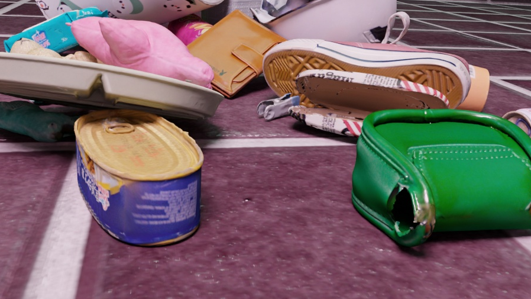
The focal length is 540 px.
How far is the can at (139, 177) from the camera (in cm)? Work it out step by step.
Opposite edges: (139, 111), (139, 245)
Physical span ≈ 9.6 cm
Span in the image = 245 - 111 = 134 px
Depth = focal length · physical span / span in the image = 540 · 9.6 / 134 = 38.7 cm
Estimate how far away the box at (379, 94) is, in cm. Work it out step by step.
Opposite edges: (295, 86), (448, 108)
Physical span ≈ 16.0 cm
Span in the image = √((448 - 295)² + (108 - 86)²) = 155 px
Depth = focal length · physical span / span in the image = 540 · 16.0 / 155 = 55.7 cm
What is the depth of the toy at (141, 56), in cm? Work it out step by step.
Opposite edges: (73, 34), (211, 67)
Physical span ≈ 16.3 cm
Span in the image = √((211 - 73)² + (67 - 34)²) = 142 px
Depth = focal length · physical span / span in the image = 540 · 16.3 / 142 = 62.0 cm
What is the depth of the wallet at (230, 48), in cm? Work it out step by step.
Opposite edges: (212, 88), (279, 35)
Physical span ≈ 11.5 cm
Span in the image = √((279 - 212)² + (88 - 35)²) = 85 px
Depth = focal length · physical span / span in the image = 540 · 11.5 / 85 = 73.1 cm
